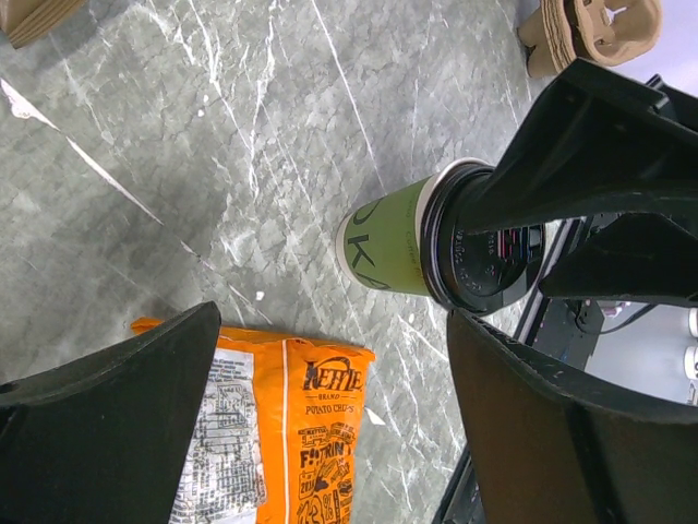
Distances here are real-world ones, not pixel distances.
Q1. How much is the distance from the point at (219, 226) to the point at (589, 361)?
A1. 51.0 centimetres

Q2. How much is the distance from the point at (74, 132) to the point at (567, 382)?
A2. 25.3 centimetres

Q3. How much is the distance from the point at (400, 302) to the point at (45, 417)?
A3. 30.9 centimetres

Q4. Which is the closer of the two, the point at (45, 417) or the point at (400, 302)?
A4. the point at (45, 417)

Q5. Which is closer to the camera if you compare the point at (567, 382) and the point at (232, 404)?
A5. the point at (567, 382)

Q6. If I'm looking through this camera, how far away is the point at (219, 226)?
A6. 27.0 centimetres

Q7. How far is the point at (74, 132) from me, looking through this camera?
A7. 22.5 centimetres

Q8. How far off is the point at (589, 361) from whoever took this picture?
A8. 55.3 centimetres

